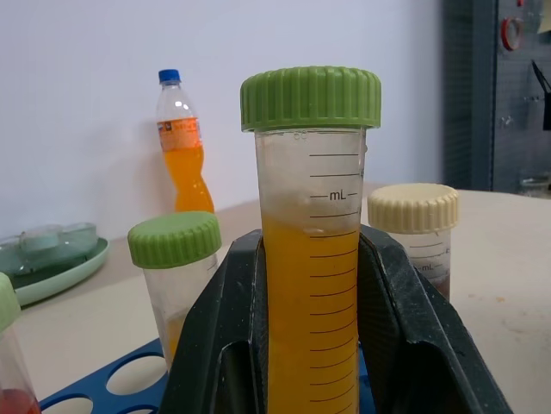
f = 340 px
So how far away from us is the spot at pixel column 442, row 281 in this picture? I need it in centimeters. It's about 14.1cm away.
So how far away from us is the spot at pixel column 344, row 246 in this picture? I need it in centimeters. It's about 7.9cm away.
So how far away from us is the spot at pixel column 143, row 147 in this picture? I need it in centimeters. It's about 58.4cm away.
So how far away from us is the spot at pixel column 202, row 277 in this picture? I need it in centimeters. It's about 13.5cm away.
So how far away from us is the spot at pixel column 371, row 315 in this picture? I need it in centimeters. It's about 7.4cm away.
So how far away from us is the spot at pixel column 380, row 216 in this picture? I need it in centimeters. It's about 13.8cm away.
